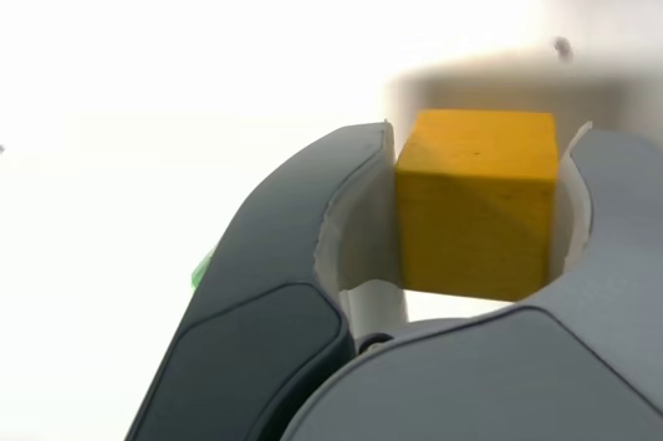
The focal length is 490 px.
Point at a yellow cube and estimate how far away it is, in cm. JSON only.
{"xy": [477, 172], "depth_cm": 11.3}
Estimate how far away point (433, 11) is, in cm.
15.4
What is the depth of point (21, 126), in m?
0.224
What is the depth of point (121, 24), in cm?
18.3
